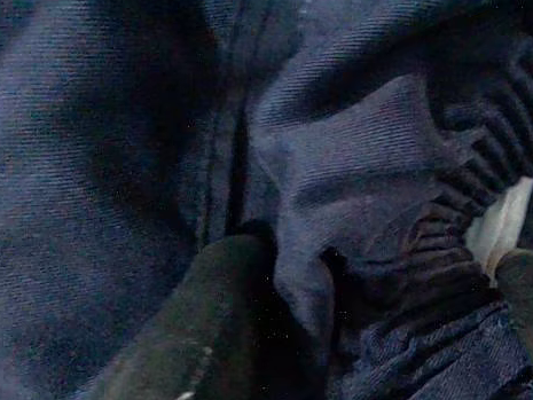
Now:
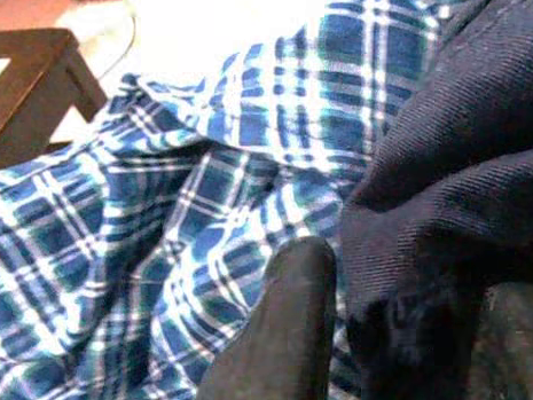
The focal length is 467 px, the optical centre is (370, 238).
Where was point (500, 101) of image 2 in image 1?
moved
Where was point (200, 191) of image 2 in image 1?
out of view
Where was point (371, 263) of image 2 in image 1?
moved
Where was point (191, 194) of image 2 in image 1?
out of view
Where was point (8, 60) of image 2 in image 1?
out of view
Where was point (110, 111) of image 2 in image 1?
out of view
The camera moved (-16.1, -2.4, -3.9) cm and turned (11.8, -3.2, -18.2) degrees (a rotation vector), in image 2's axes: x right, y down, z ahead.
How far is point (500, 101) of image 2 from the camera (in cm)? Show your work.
Match in image 1: it moved, so can't triangulate
Depth by eye ≈ 7.2 cm
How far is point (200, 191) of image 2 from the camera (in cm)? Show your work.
Match in image 1: out of view, so can't triangulate
Depth by eye ≈ 12.7 cm
